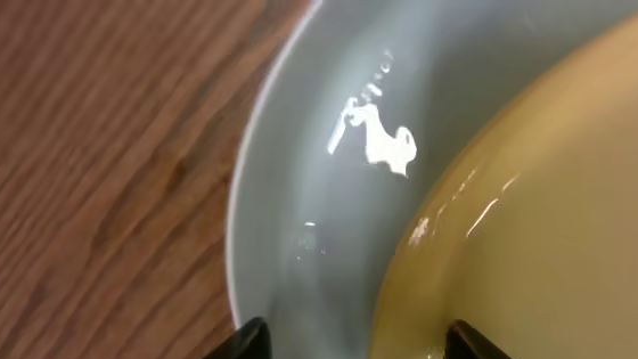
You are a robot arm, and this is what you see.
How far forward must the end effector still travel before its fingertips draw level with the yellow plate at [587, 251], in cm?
~0.7 cm.
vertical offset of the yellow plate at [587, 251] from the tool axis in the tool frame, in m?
Up by 0.022 m.
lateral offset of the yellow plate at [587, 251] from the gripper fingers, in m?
Right by 0.058 m.
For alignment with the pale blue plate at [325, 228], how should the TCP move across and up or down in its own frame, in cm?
Left by 0.9 cm, up by 2.0 cm.
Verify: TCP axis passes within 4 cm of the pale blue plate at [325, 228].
Yes.
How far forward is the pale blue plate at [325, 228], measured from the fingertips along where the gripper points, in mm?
~23 mm.
